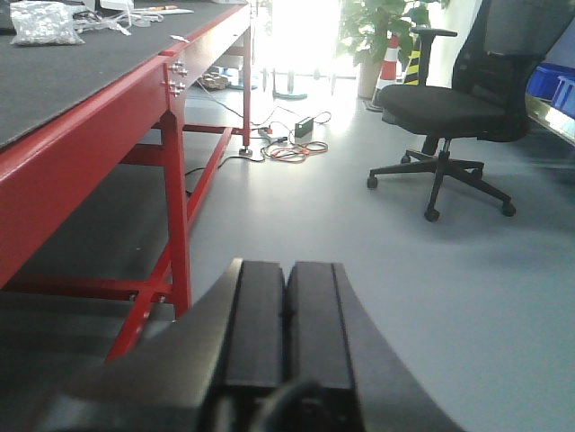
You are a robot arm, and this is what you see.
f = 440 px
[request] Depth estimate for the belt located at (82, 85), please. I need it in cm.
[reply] The belt located at (82, 85) sits about 62cm away.
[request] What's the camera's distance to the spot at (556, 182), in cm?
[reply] 242cm from the camera.
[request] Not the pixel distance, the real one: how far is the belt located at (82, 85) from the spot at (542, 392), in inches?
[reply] The distance is about 51in.
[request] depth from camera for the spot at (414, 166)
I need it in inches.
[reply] That's 86in.
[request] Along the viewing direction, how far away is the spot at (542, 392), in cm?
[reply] I'd estimate 117cm.
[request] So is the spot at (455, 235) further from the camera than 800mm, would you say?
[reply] yes
